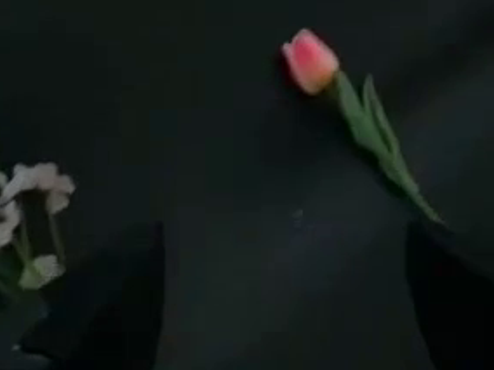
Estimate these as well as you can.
The estimated width of the pink tulip is 3 cm.
